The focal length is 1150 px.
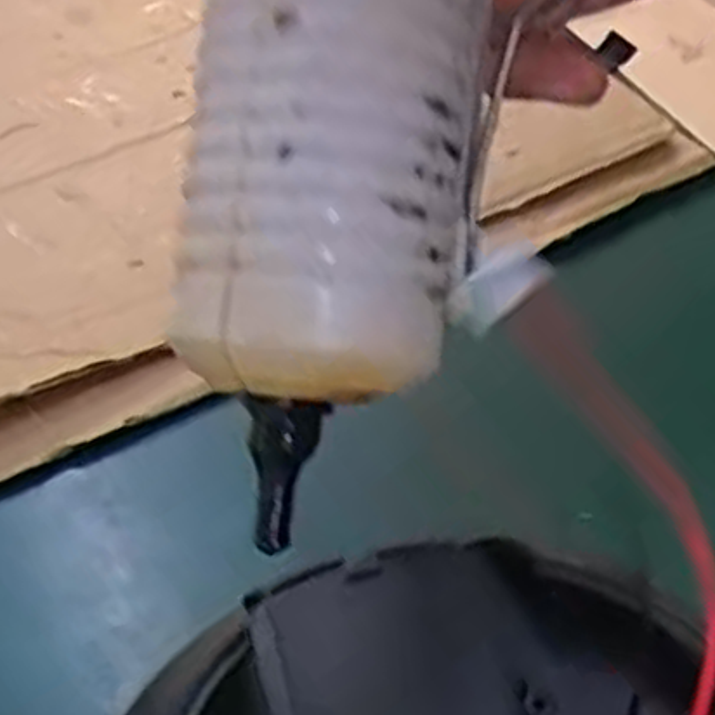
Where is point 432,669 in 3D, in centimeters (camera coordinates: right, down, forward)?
(1.3, 5.4, 20.4)

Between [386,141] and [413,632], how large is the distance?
99mm

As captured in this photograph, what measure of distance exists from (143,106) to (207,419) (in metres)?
0.16

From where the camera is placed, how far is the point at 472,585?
213 millimetres

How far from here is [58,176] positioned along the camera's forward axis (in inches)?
16.14

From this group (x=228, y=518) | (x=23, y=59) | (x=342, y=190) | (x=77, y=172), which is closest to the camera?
(x=342, y=190)

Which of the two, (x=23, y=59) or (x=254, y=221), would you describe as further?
(x=23, y=59)

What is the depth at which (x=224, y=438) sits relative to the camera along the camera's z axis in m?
0.33

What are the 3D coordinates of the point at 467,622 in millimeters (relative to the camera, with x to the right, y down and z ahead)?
(19, 47, 209)

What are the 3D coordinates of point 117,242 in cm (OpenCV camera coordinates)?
(-8.1, -3.9, 38.2)

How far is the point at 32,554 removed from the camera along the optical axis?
319mm

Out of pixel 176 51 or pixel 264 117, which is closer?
pixel 264 117

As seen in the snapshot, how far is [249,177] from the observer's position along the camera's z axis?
14.6 centimetres

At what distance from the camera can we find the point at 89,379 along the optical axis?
1.094ft

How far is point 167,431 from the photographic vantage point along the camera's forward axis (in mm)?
334

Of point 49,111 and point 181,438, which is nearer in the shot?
point 181,438

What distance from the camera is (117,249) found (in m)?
0.38

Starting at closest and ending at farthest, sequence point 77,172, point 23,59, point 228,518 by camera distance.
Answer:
point 228,518
point 77,172
point 23,59

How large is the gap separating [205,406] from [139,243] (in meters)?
0.07

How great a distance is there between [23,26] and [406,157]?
372 mm

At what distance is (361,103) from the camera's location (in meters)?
0.14

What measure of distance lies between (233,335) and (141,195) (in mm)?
264
